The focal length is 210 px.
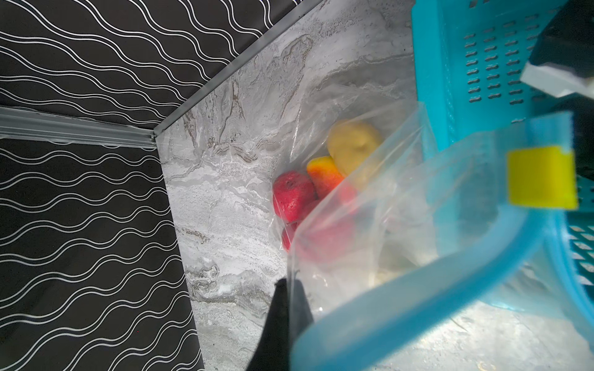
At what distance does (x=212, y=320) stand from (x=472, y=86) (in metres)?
0.529

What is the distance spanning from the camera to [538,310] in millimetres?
195

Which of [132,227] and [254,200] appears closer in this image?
[254,200]

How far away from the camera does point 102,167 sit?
445 mm

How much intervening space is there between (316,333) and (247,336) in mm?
386

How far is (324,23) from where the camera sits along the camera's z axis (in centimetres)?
29.3

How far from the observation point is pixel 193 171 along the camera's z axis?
42.7cm

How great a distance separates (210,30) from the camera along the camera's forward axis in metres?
0.336

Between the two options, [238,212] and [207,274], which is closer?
[238,212]

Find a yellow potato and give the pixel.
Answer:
(352, 144)

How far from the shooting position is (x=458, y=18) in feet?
0.724

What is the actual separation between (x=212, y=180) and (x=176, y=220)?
14.1 cm

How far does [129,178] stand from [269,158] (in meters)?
0.370

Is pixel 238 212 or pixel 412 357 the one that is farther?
pixel 238 212

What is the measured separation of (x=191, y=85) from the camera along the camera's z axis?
1.417ft

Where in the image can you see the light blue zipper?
[418, 289]

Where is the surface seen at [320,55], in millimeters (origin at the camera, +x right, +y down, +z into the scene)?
(41, -158, 296)

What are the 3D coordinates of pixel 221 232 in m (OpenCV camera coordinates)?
(-0.134, 0.104, 0.393)

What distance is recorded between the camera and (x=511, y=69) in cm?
20.2
